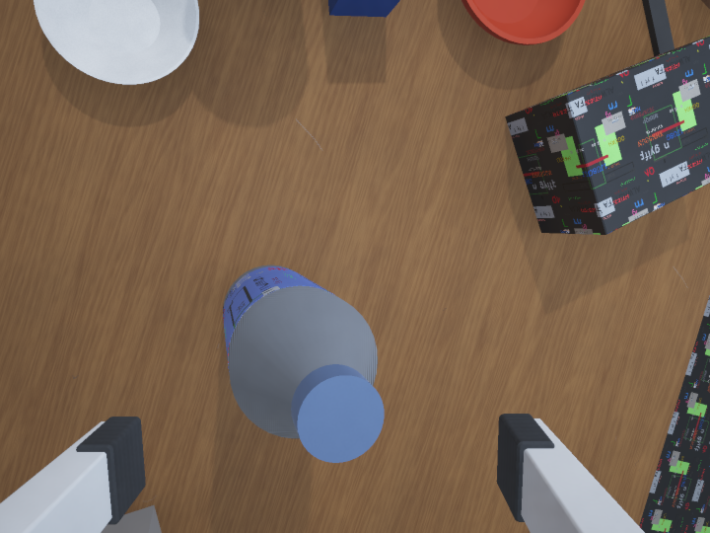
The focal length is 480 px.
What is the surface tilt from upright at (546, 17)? ~47°
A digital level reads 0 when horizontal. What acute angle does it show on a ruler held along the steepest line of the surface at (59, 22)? ~40°
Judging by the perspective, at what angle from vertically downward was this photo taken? ~17°
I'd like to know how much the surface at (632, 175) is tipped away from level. ~0°
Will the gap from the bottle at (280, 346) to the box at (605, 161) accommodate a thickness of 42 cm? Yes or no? No
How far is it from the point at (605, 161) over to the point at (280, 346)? ~28 cm
